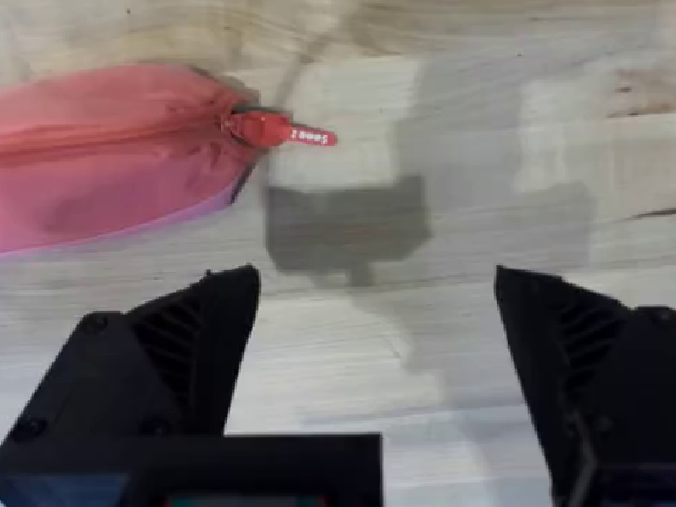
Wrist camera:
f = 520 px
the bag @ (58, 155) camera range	239 mm
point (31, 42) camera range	290 mm
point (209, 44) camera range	285 mm
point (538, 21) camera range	272 mm
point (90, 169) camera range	243 mm
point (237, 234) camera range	314 mm
